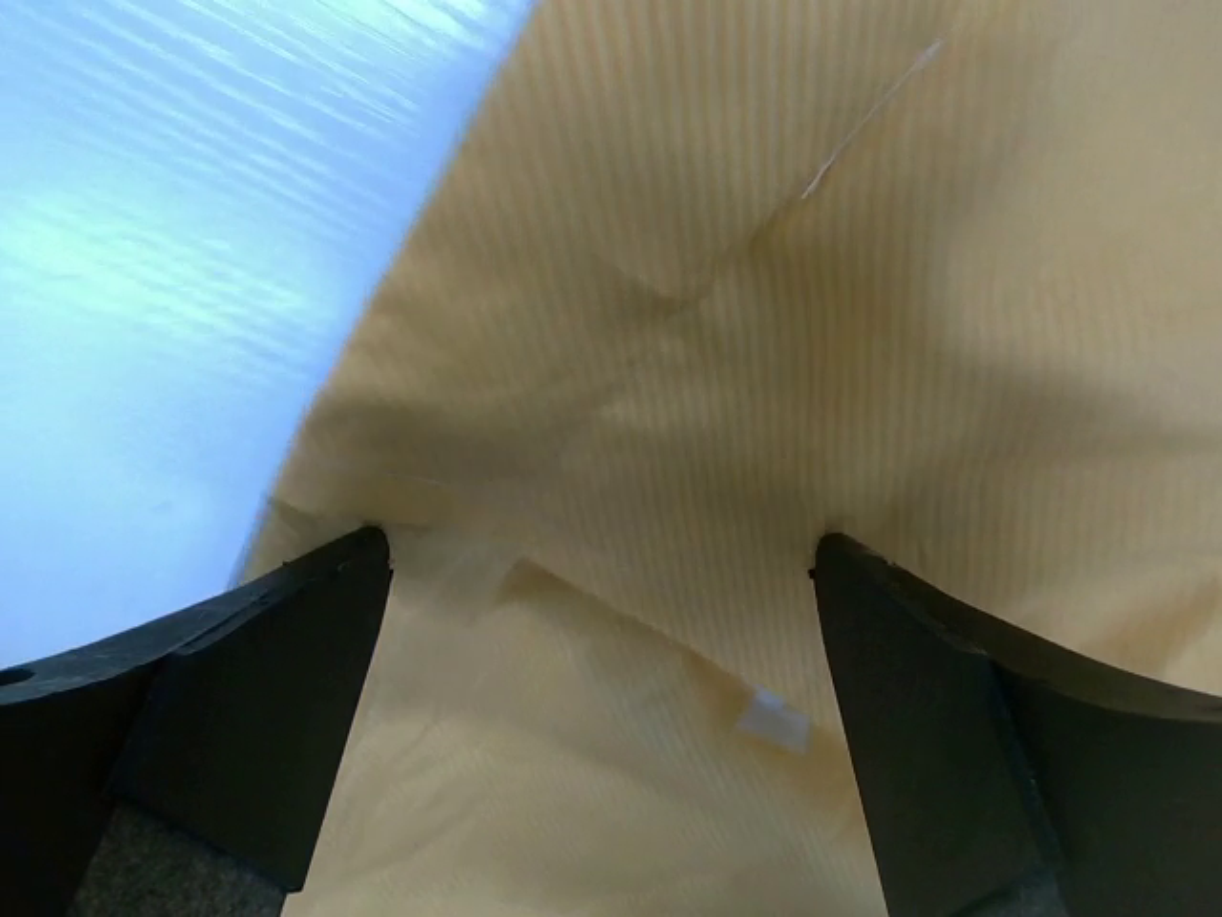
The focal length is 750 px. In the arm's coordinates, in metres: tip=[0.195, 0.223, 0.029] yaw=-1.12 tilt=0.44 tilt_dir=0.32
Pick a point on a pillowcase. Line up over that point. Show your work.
Pillowcase: at (800, 285)
Going straight down, the gripper lands at: (596, 544)
Offset right in the image ~ 0.036 m
Offset up in the image ~ 0.051 m
Image right, in the arm's axes = (cos(yaw), sin(yaw)) = (cos(-1.12), sin(-1.12)) = (0.436, -0.900)
Image up, in the arm's axes = (-sin(yaw), cos(yaw)) = (0.900, 0.436)
Move = offset right * image right + offset up * image up = 0.036 * (0.436, -0.900) + 0.051 * (0.900, 0.436) = (0.062, -0.010) m
New position = tip + move = (0.195, 0.223) + (0.062, -0.010) = (0.257, 0.213) m
Distance to move = sqrt(0.062**2 + (-0.010)**2) = 0.063 m
Lined up to begin with (within 0.02 m)? 0.063 >= 0.02, so no
